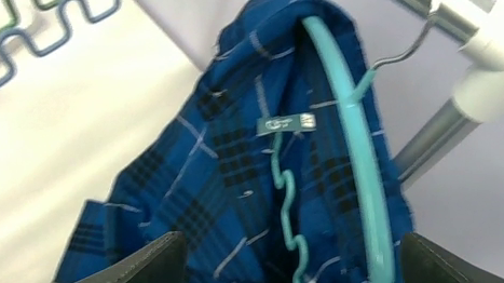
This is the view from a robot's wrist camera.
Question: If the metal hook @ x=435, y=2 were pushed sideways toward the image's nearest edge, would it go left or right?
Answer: Right.

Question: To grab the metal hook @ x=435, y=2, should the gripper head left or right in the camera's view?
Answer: Right.

